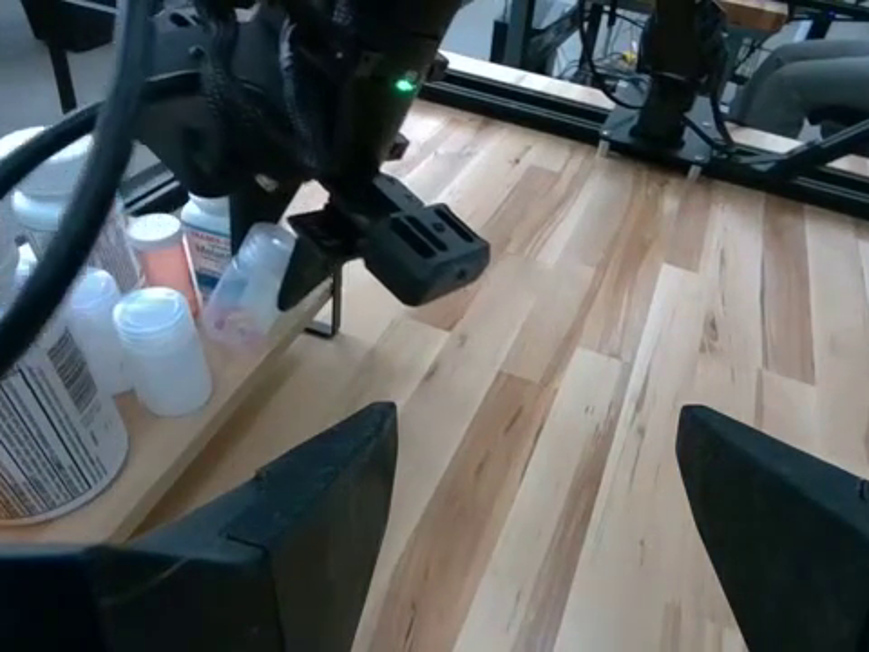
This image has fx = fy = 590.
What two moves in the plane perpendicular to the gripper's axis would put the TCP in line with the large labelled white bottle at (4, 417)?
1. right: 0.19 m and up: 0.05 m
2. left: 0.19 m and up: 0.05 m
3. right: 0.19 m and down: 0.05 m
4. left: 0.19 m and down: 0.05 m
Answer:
4. left: 0.19 m and down: 0.05 m
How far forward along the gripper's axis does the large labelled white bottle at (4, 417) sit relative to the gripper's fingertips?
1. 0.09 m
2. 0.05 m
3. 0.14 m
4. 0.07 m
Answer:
1. 0.09 m
